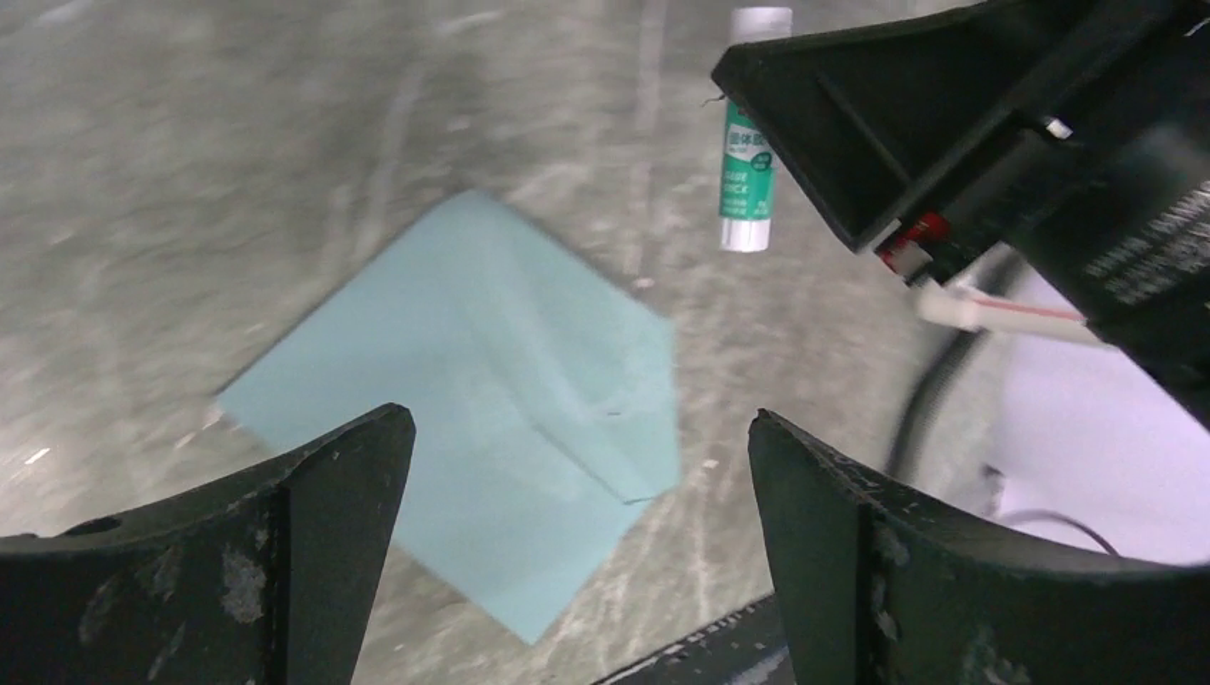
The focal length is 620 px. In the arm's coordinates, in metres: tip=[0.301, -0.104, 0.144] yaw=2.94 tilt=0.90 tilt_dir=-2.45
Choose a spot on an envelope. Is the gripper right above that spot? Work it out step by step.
Envelope: at (477, 331)
Where the gripper would land: (387, 327)
Gap right in the picture ~ 0.041 m
Gap up in the picture ~ -0.006 m
Picture right, in the arm's axes = (cos(yaw), sin(yaw)) = (cos(2.94), sin(2.94)) = (-0.980, 0.200)
Picture up, in the arm's axes = (-sin(yaw), cos(yaw)) = (-0.200, -0.980)
Move = gap right * picture right + gap up * picture up = 0.041 * (-0.980, 0.200) + (-0.006) * (-0.200, -0.980) = (-0.039, 0.014) m
Target = tip + move = (0.301, -0.104) + (-0.039, 0.014) = (0.262, -0.090) m
Length of the move = sqrt((-0.039)**2 + 0.014**2) = 0.041 m
Lined up (within 0.02 m)? 0.041 >= 0.02, so no
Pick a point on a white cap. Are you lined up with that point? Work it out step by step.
White cap: at (745, 234)
Where the gripper would land: (387, 327)
Gap right in the picture ~ 0.099 m
Gap up in the picture ~ 0.041 m
Picture right, in the arm's axes = (cos(yaw), sin(yaw)) = (cos(2.94), sin(2.94)) = (-0.980, 0.200)
Picture up, in the arm's axes = (-sin(yaw), cos(yaw)) = (-0.200, -0.980)
Move = gap right * picture right + gap up * picture up = 0.099 * (-0.980, 0.200) + 0.041 * (-0.200, -0.980) = (-0.105, -0.020) m
Target = tip + move = (0.301, -0.104) + (-0.105, -0.020) = (0.196, -0.124) m
Length of the move = sqrt((-0.105)**2 + (-0.020)**2) = 0.107 m
Lined up (within 0.02 m)? 0.107 >= 0.02, so no
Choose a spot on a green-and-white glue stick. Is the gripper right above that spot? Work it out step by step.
Green-and-white glue stick: at (745, 139)
Where the gripper would land: (387, 327)
Gap right in the picture ~ 0.092 m
Gap up in the picture ~ 0.073 m
Picture right, in the arm's axes = (cos(yaw), sin(yaw)) = (cos(2.94), sin(2.94)) = (-0.980, 0.200)
Picture up, in the arm's axes = (-sin(yaw), cos(yaw)) = (-0.200, -0.980)
Move = gap right * picture right + gap up * picture up = 0.092 * (-0.980, 0.200) + 0.073 * (-0.200, -0.980) = (-0.105, -0.053) m
Target = tip + move = (0.301, -0.104) + (-0.105, -0.053) = (0.196, -0.157) m
Length of the move = sqrt((-0.105)**2 + (-0.053)**2) = 0.118 m
Lined up (within 0.02 m)? 0.118 >= 0.02, so no
